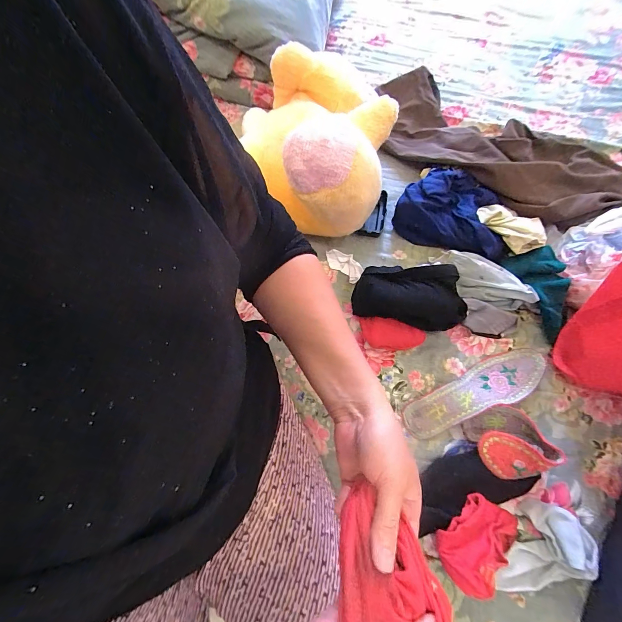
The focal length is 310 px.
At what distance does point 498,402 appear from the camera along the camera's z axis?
1.412ft

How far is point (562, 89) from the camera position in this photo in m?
0.738

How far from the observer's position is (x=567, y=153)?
0.596 meters

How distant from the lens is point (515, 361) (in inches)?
18.47

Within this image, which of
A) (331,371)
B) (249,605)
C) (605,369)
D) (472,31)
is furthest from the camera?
(472,31)

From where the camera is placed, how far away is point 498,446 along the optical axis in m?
0.384

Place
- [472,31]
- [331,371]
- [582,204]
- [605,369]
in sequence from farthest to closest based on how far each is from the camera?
[472,31] → [582,204] → [605,369] → [331,371]

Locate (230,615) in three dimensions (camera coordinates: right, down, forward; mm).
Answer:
(-88, 338, 340)

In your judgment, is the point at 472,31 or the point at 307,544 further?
the point at 472,31

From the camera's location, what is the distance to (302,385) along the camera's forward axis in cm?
50.0

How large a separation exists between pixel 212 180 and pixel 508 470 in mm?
463

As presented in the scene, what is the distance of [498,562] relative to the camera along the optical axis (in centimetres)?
34.4

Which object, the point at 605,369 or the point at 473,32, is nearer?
the point at 605,369

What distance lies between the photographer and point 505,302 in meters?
0.487

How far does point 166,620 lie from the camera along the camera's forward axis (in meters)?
0.366

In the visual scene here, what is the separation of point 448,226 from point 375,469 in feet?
1.429

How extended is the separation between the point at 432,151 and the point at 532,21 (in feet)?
2.433

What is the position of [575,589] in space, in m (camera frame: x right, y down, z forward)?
(0.337, 0.354, 0.372)

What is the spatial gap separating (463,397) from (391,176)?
0.473 metres

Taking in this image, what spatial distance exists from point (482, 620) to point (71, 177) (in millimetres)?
588

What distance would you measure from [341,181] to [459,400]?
1.130ft

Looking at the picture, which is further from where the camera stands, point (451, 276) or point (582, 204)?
point (582, 204)

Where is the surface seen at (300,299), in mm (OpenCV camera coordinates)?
(-9, -11, 306)
